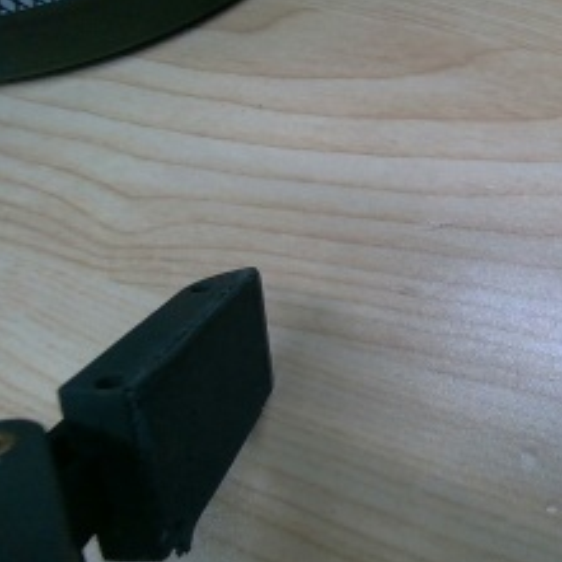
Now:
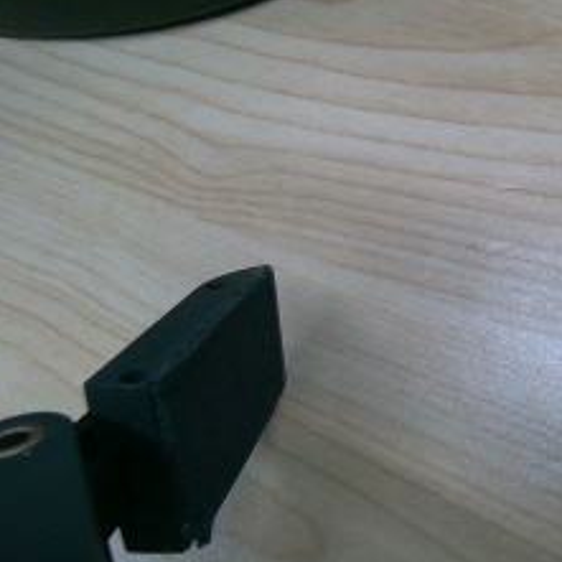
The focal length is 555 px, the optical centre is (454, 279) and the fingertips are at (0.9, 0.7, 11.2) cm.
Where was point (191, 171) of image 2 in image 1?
[104, 228]
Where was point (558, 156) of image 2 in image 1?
[492, 186]
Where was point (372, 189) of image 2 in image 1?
[297, 235]
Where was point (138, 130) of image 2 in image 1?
[44, 186]
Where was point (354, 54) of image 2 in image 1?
[275, 87]
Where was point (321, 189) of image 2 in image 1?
[244, 239]
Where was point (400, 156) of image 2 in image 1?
[326, 197]
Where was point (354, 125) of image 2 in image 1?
[277, 166]
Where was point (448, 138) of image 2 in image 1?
[377, 173]
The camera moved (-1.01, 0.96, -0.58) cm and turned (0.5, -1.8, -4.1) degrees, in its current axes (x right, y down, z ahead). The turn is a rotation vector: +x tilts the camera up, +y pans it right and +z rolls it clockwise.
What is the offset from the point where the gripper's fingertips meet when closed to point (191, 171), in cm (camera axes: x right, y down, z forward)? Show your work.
In image 1: (104, 228)
Lens distortion: small
With the camera's turn undone = (104, 228) rotated by (-0.5, 1.8, 4.1) degrees = (132, 210)
Parallax in x = 132 − 191 = -59 px
Pixels from centre = 132 − 454 = -322 px
Depth = (focal length × move right − pixels from centre × move ahead) ÷ parallax = (555 × (-1.01) − (-322) × (-0.58)) ÷ (-59) = (-560.55 − 186.76) ÷ (-59) = -747.31 ÷ (-59) = 12.7 cm
Right of the camera = (x − centre x) × depth ÷ focal length = (191 − 454) × 12.7 ÷ 555 = -6.0 cm
Down from the camera = (y − centre y) × depth ÷ focal length = (171 − 279) × 12.7 ÷ 555 = -2.5 cm
From the fingertips = (right, down, depth) − fingertips = (-6.0, -2.5, 12.7) − (0.9, 0.7, 11.2) = (-6.9, -3.2, 1.5) cm
Between the fingers? no
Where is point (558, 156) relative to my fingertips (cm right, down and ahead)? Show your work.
In image 1: (492, 186)
Lens distortion: small
With the camera's turn undone = (492, 186) rotated by (-0.5, 1.8, 4.1) degrees = (516, 194)
Parallax in x = 516 − 558 = -42 px
Pixels from centre = 516 − 454 = 62 px
Depth = (focal length × move right − pixels from centre × move ahead) ÷ parallax = (555 × (-1.01) − 62 × (-0.58)) ÷ (-42) = (-560.55 − (-35.96)) ÷ (-42) = -524.59 ÷ (-42) = 12.5 cm
Right of the camera = (x − centre x) × depth ÷ focal length = (558 − 454) × 12.5 ÷ 555 = 2.3 cm
Down from the camera = (y − centre y) × depth ÷ focal length = (156 − 279) × 12.5 ÷ 555 = -2.8 cm
From the fingertips = (right, down, depth) − fingertips = (2.3, -2.8, 12.5) − (0.9, 0.7, 11.2) = (1.4, -3.5, 1.3) cm
Between the fingers? no
